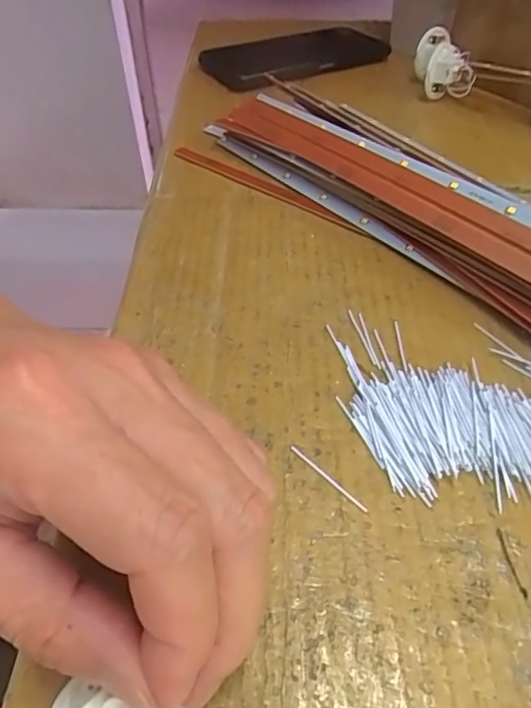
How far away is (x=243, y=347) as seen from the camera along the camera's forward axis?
241 millimetres

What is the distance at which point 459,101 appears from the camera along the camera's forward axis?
0.415 metres

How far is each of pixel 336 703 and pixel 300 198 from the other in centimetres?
25.9

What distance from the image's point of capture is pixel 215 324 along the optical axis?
25.2cm

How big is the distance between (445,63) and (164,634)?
41.9 centimetres

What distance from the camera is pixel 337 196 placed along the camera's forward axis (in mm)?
311

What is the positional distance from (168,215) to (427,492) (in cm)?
21.2

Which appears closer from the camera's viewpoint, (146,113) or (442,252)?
(442,252)

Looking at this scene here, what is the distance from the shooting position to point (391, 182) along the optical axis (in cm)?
28.6

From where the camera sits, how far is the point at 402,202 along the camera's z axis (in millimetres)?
274

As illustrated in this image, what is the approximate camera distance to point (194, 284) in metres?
0.272

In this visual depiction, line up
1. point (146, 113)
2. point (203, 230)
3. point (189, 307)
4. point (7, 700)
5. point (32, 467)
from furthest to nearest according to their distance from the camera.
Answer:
point (146, 113), point (203, 230), point (189, 307), point (7, 700), point (32, 467)

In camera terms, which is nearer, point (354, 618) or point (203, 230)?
point (354, 618)

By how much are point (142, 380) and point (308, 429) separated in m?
0.093

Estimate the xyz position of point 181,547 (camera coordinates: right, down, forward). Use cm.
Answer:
(-1.7, 3.9, 11.0)

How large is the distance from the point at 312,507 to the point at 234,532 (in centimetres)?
6.7

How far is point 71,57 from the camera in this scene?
1.446m

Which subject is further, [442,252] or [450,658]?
[442,252]

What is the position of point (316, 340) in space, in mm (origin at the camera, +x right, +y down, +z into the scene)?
(23, -6, 244)

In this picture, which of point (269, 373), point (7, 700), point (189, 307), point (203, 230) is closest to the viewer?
point (7, 700)

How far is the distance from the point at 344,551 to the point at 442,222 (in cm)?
16.0

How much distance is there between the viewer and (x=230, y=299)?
26.5 cm

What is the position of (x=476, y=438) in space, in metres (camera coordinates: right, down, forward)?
(0.079, 0.031, 0.202)
